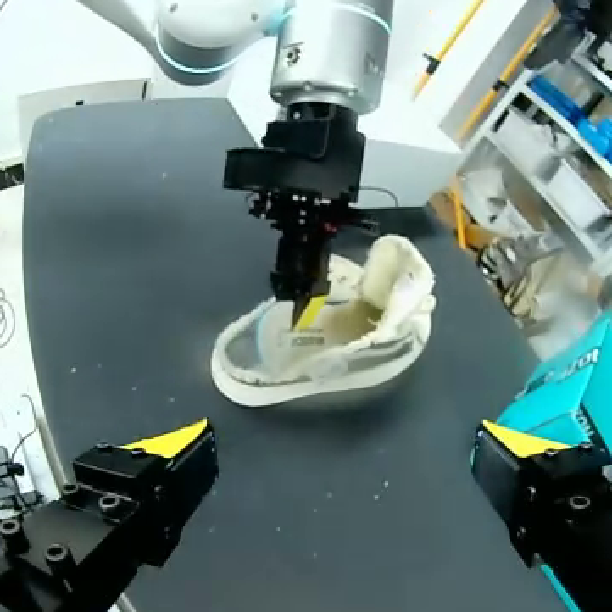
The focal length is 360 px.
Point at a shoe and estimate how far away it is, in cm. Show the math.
Position in the image: (390, 316)
Edges: (234, 403), (431, 271)
Size in the image = sqrt((431 - 234)**2 + (403 - 271)**2) = 237 px
Actual size ~ 22.3 cm
Distance = focal length * actual size / size in the image = 360 * 22.3 / 237 = 33.9 cm
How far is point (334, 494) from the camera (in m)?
0.306
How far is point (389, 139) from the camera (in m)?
0.470
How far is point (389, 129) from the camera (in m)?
0.496
